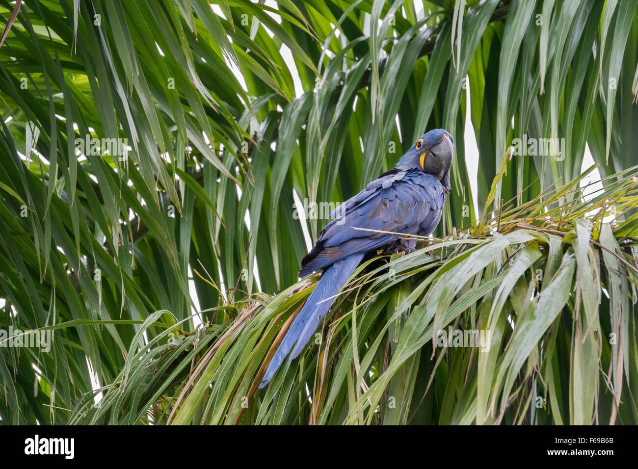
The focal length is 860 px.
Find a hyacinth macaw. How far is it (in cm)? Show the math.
Position in the image: (380, 213)
Edge pixels: (261, 385), (450, 136)
Size in pixels = √((450 − 261)² + (385 − 136)²) = 313 px
Physical size ≈ 85.0 cm
Depth = focal length × physical size ÷ size in pixels = 860 × 85.0 ÷ 313 = 233.5 cm
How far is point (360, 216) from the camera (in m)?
2.305
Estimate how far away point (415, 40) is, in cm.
238.2
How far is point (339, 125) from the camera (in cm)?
241.0
